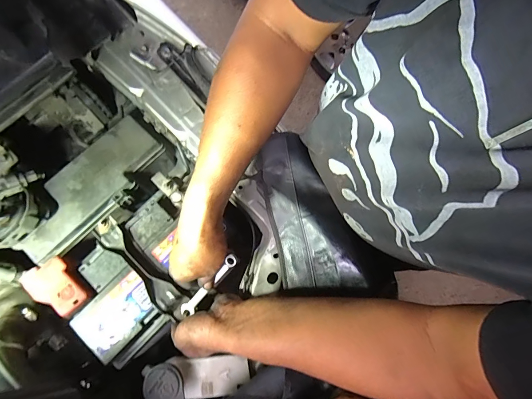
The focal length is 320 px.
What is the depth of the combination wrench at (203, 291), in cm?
48.3
